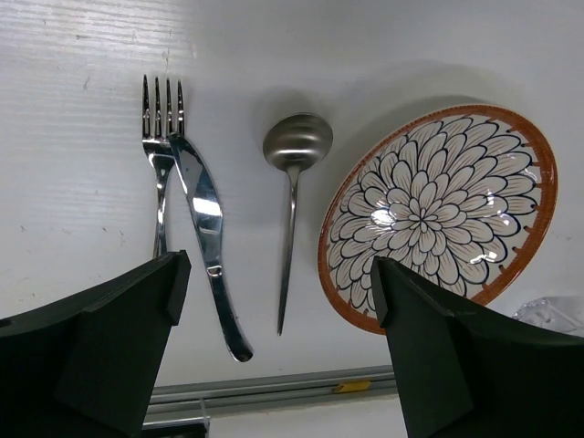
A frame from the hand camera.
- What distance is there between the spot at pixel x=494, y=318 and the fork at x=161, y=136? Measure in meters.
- 0.216 meters
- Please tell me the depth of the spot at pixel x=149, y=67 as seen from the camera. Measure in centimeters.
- 21.6 centimeters
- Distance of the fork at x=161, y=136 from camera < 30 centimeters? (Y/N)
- Y
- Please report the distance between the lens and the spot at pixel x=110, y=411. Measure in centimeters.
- 9.5 centimeters
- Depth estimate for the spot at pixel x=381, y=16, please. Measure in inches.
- 9.1 inches
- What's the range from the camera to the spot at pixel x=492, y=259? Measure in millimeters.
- 330 millimeters
